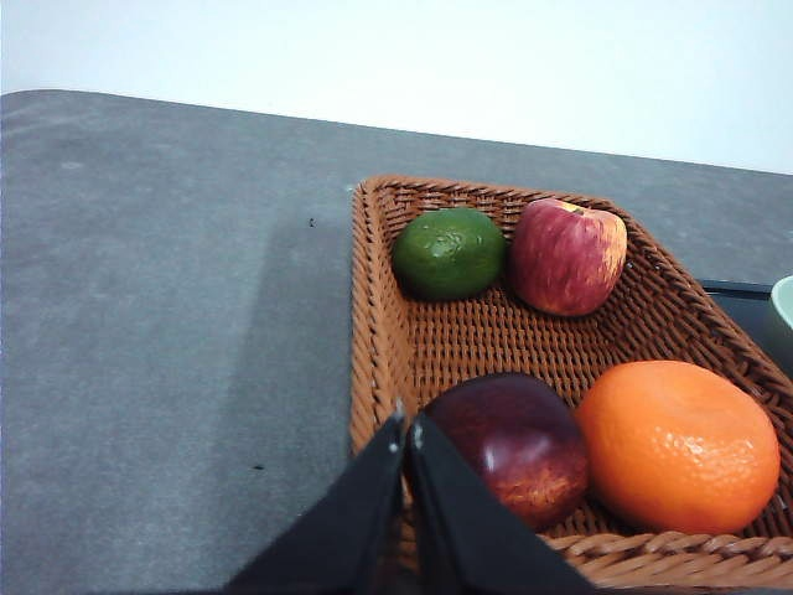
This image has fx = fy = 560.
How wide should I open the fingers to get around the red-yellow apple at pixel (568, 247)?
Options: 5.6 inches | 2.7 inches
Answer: 2.7 inches
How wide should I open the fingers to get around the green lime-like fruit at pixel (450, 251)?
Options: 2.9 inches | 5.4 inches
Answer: 2.9 inches
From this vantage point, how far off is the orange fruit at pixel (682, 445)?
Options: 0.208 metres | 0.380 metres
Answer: 0.208 metres
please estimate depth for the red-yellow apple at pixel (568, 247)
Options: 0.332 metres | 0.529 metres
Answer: 0.332 metres
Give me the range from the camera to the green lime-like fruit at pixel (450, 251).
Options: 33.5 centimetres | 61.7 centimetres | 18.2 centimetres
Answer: 33.5 centimetres
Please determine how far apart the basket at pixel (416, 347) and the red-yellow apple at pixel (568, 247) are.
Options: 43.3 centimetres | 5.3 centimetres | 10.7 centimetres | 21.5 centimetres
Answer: 10.7 centimetres
